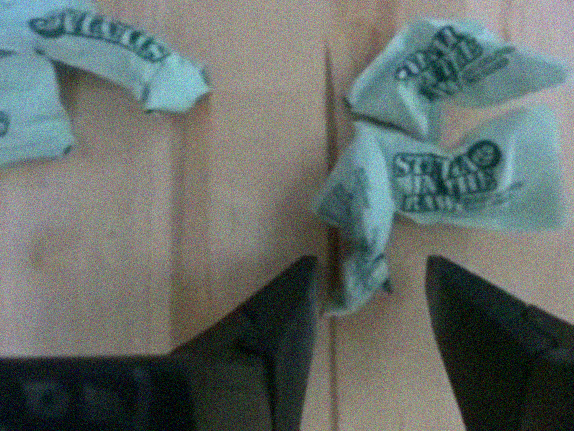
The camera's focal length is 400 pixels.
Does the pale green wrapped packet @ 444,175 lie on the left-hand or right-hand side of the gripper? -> right
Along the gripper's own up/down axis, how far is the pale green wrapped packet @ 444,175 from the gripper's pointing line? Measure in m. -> up 0.026
